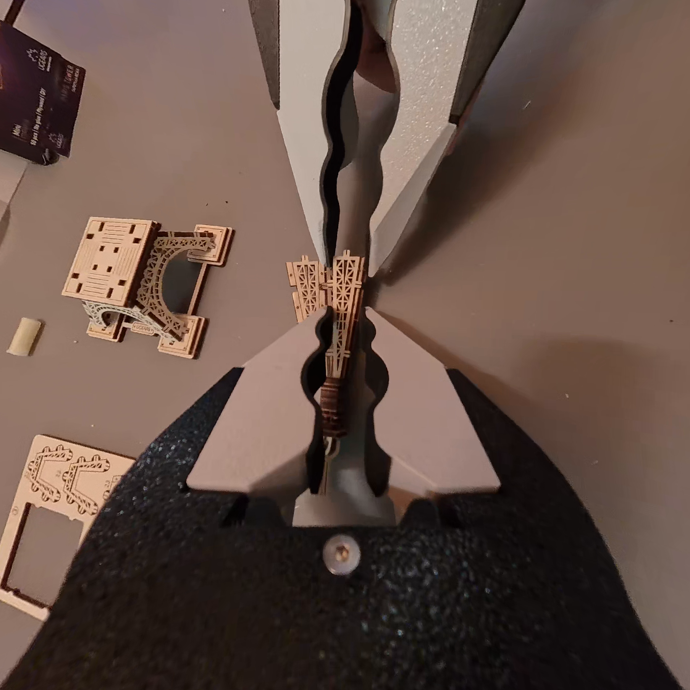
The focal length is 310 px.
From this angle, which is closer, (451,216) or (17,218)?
(451,216)

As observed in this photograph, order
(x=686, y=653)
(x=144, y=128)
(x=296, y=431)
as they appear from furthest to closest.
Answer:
1. (x=144, y=128)
2. (x=686, y=653)
3. (x=296, y=431)

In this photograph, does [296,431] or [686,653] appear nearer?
[296,431]

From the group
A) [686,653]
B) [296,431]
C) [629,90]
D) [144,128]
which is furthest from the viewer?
[144,128]

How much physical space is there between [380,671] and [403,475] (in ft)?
0.106

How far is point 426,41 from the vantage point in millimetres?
97

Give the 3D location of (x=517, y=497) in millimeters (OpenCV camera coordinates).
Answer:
(35, 31, 62)

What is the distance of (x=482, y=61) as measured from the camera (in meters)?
0.095

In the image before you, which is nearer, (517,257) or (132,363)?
(517,257)

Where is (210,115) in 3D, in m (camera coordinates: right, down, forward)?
(-0.095, -0.163, 0.217)

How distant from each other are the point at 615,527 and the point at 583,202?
14.2 cm

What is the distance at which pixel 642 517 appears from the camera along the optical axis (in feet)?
0.392

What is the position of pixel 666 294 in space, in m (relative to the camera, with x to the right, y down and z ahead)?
(0.137, -0.021, 0.132)

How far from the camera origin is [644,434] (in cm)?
12.4

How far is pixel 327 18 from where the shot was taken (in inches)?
4.08

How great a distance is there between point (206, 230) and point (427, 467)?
18.7 cm

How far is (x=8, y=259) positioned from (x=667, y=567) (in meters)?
0.426

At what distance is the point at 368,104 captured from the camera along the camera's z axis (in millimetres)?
187

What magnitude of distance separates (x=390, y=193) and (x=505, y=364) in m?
0.091

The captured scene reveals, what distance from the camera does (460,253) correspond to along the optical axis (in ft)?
0.513

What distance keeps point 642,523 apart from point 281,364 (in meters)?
0.150

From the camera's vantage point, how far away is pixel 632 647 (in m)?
0.044

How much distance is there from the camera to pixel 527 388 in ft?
0.451
